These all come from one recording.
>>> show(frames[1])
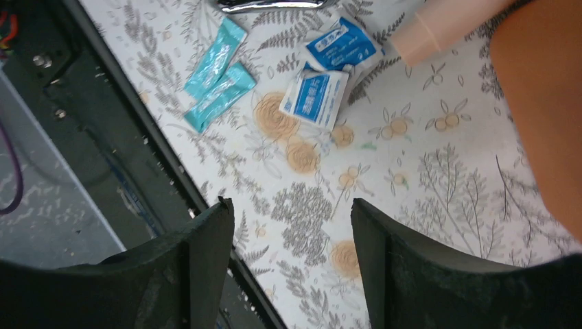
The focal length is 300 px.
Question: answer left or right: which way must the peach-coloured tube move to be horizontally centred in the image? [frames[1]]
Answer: Left.

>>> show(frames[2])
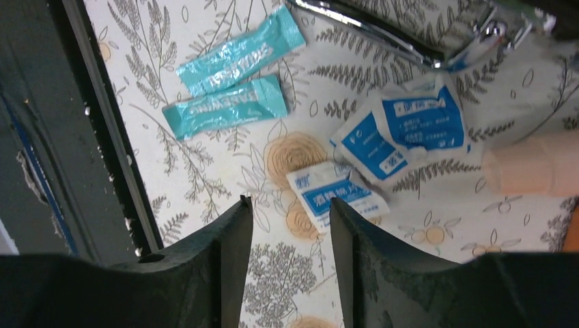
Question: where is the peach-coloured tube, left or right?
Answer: Right.

